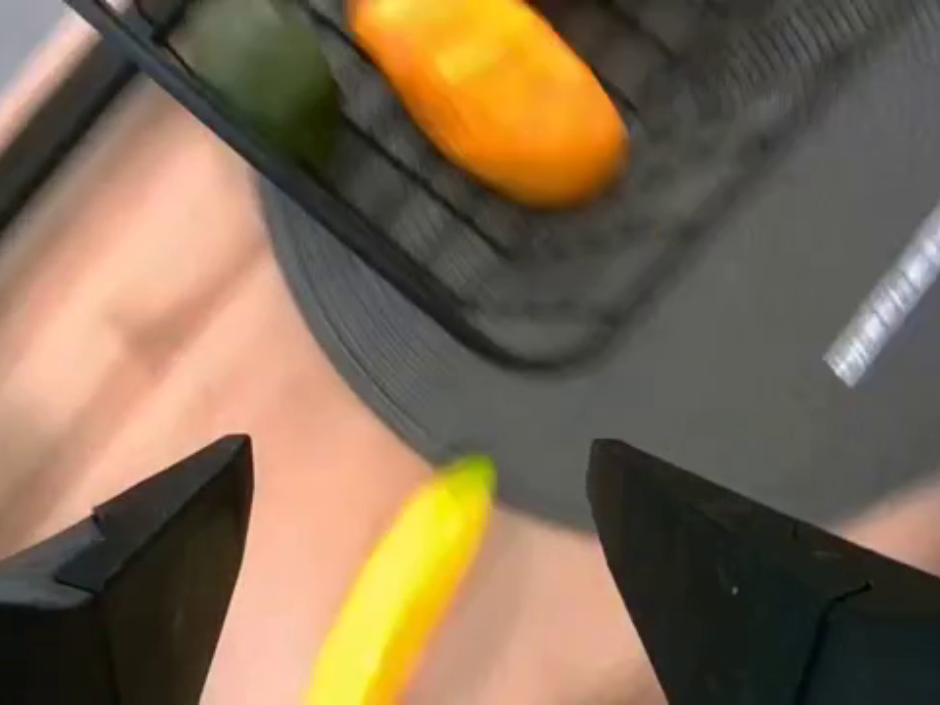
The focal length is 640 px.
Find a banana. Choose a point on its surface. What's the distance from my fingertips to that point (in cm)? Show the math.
Where the fingertips would meet: pixel (435, 469), depth ≈ 11.0 cm
Banana: pixel (414, 570), depth ≈ 23.5 cm
Ahead = object depth − fingertip depth = 23.5 − 11.0 = 12.5 cm
Right of the fingertips ≈ 0.4 cm
Down from the fingertips ≈ 6.0 cm
Distance = √(ahead² + right² + down²) = √(12.5² + 0.4² + 6.0²) = 13.9 cm
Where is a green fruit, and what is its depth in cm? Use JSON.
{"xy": [251, 46], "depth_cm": 24.0}
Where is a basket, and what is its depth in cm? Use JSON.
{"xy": [535, 282], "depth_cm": 27.0}
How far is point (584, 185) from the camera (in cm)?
24.8
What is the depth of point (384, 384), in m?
0.270
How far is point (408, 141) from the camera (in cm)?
27.7
